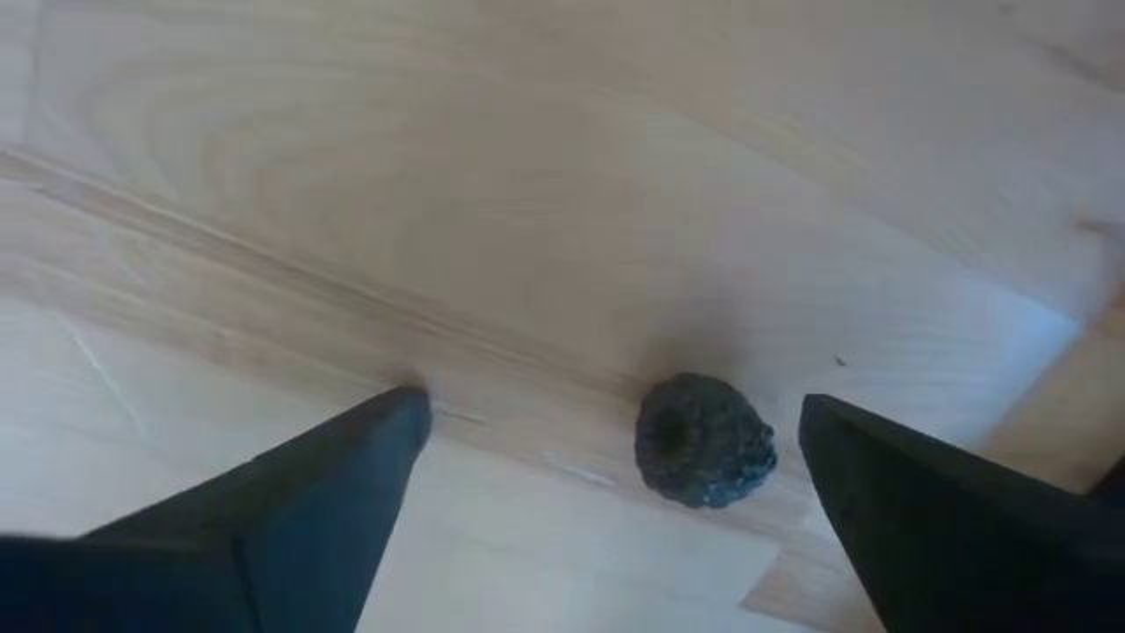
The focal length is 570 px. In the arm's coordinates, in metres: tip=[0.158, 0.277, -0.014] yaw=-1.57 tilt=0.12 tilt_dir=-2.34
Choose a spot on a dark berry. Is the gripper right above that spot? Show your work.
Dark berry: pixel (705, 438)
Where the gripper would land: (612, 404)
Error right in the image ≈ 0.014 m
Error up in the image ≈ 0.000 m
Image right, in the arm's axes = (cos(yaw), sin(yaw)) = (cos(-1.57), sin(-1.57)) = (0.001, -1.000)
Image up, in the arm's axes = (-sin(yaw), cos(yaw)) = (1.000, 0.001)
Move = error right · image right + error up · image up = 0.014 · (0.001, -1.000) + 0.000 · (1.000, 0.001) = (0.000, -0.014) m
New position = tip + move = (0.158, 0.277) + (0.000, -0.014) = (0.158, 0.263) m
Length of the move = √(0.000² + (-0.014)²) = 0.014 m
Lined up (within 0.02 m)? 0.014 < 0.02, so yes
